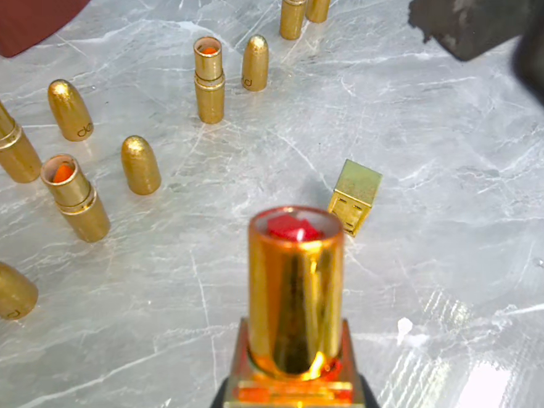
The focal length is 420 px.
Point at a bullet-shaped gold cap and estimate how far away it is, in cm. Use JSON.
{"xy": [68, 105], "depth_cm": 24.8}
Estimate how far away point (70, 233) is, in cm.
23.6
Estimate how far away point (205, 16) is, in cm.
34.6
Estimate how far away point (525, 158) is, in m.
0.308
